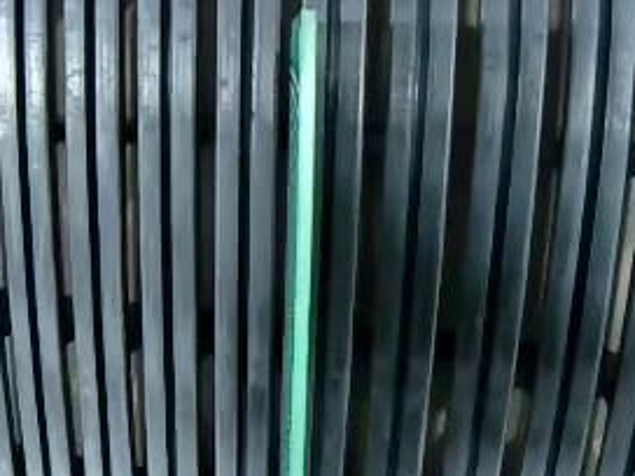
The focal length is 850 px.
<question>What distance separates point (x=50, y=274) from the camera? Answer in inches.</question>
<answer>Roughly 6.8 inches.</answer>
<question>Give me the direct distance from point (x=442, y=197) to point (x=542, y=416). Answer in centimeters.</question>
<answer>Roughly 4.8 centimeters.</answer>
